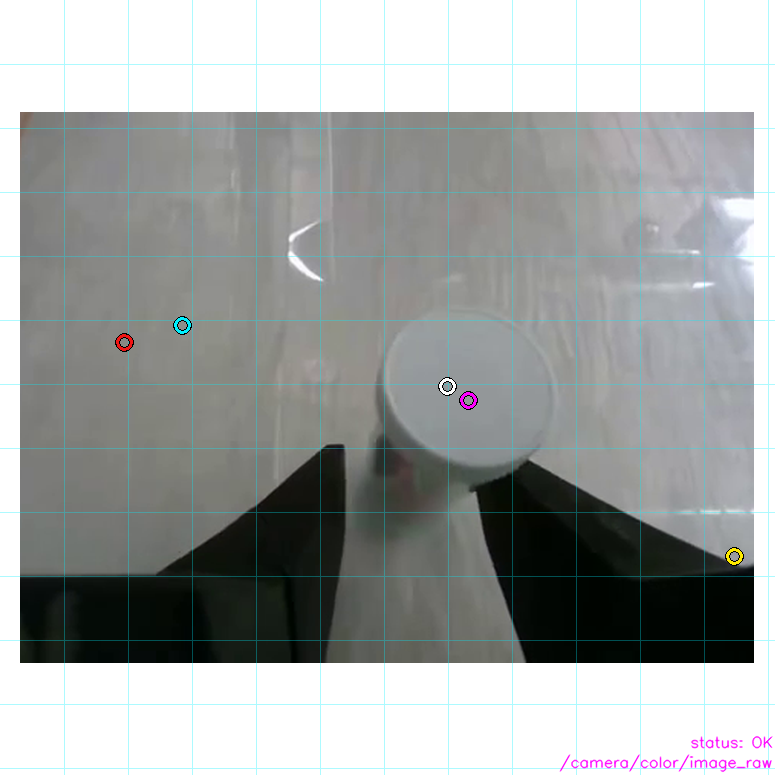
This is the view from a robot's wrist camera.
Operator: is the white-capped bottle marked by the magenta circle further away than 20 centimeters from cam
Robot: No
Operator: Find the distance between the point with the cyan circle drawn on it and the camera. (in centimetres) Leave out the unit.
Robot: 14.8
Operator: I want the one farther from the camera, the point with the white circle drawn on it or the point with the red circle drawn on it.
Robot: point with the red circle drawn on it
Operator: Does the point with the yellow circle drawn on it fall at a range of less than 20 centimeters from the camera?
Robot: Yes
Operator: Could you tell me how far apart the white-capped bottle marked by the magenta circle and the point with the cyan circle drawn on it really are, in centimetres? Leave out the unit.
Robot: 10.4
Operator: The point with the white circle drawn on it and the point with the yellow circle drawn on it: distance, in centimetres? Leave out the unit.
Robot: 10.9
